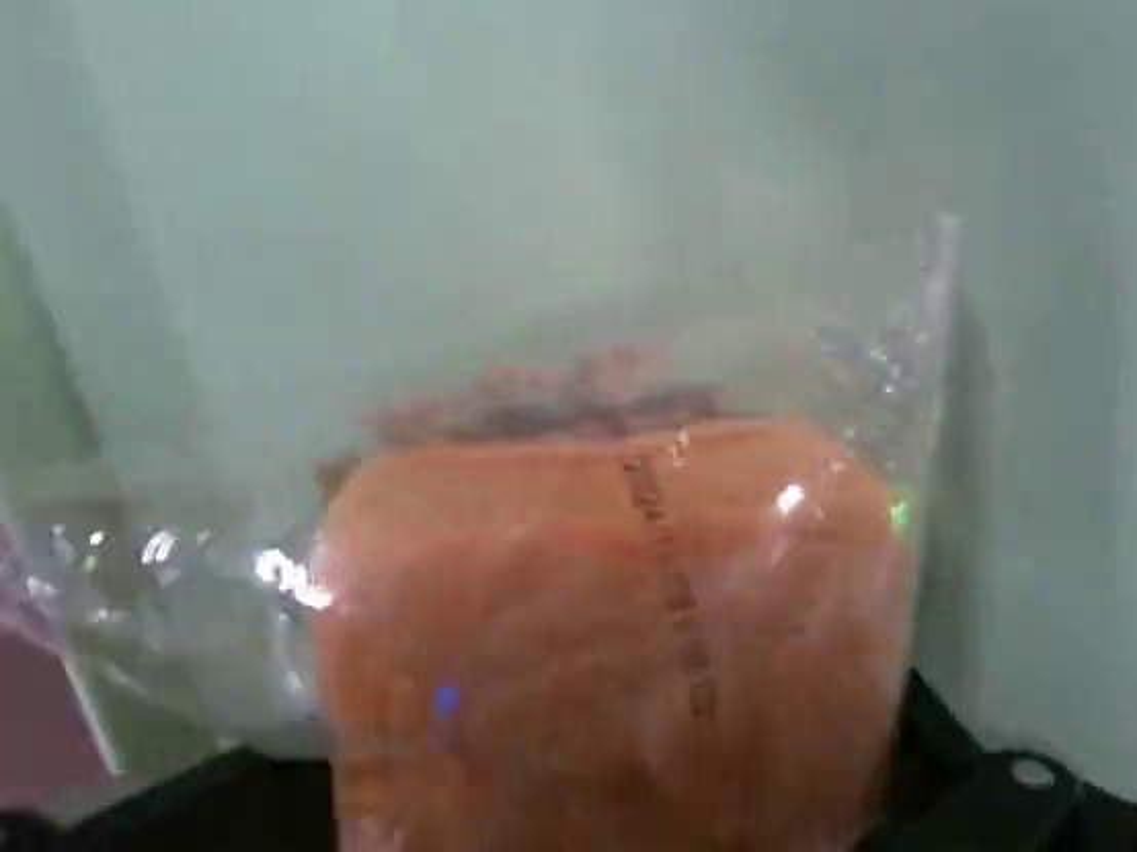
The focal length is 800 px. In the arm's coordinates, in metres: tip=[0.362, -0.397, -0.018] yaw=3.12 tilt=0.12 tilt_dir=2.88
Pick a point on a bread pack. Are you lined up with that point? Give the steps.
Bread pack: pixel (616, 627)
Where the gripper would land: (618, 628)
Offset right in the picture ~ -0.002 m
Offset up in the picture ~ 0.026 m
Picture right, in the arm's axes = (cos(yaw), sin(yaw)) = (cos(3.12), sin(3.12)) = (-1.000, 0.022)
Picture up, in the arm's axes = (-sin(yaw), cos(yaw)) = (-0.022, -1.000)
Move = offset right * picture right + offset up * picture up = -0.002 * (-1.000, 0.022) + 0.026 * (-0.022, -1.000) = (0.001, -0.026) m
New position = tip + move = (0.362, -0.397) + (0.001, -0.026) = (0.363, -0.423) m
Distance to move = sqrt(0.001**2 + (-0.026)**2) = 0.026 m
Lined up (within 0.02 m)? 0.026 >= 0.02, so no
